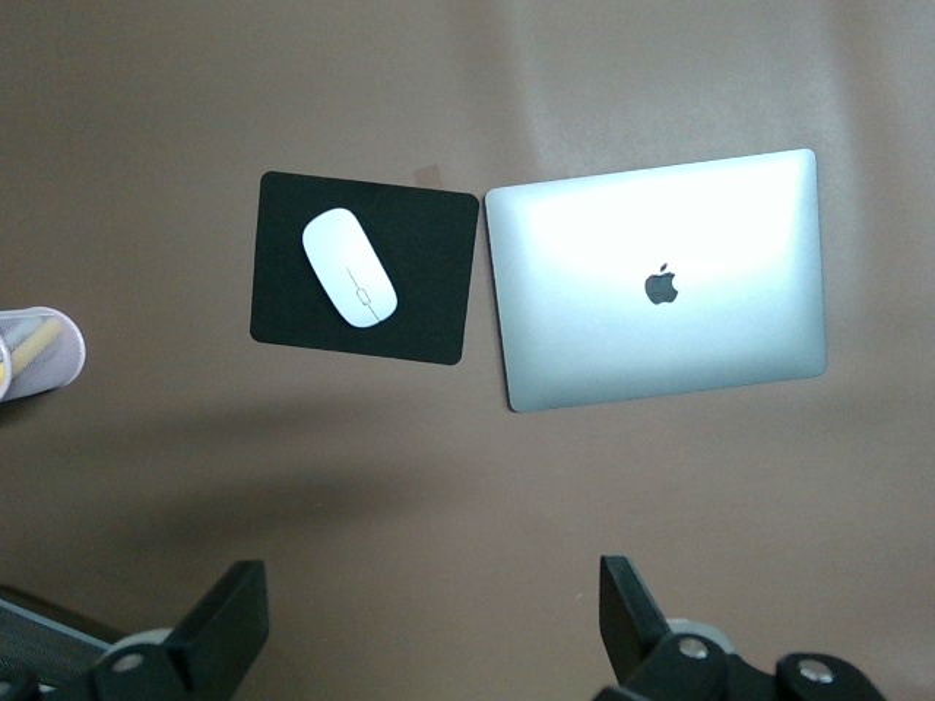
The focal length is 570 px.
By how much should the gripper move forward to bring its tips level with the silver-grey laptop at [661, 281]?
~37.2cm.

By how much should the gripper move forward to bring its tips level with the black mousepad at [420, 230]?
~37.9cm.

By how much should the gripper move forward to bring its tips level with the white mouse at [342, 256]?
~35.8cm.

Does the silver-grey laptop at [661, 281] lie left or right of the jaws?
Right.

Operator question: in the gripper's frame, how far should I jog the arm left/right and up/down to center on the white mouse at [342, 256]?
Left: 10.7cm, up: 12.2cm.

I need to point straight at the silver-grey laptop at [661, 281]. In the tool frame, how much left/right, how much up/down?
Right: 18.5cm, up: 10.1cm.

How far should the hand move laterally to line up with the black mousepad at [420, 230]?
Left: 3.9cm.

